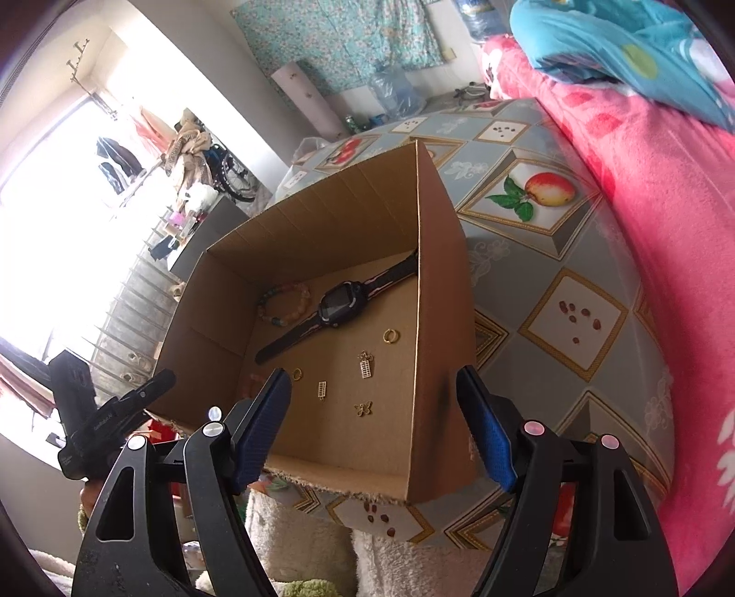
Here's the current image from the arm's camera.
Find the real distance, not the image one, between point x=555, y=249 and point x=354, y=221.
178 millimetres.
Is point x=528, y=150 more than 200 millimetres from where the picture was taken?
Yes.
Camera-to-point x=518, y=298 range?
191 millimetres.
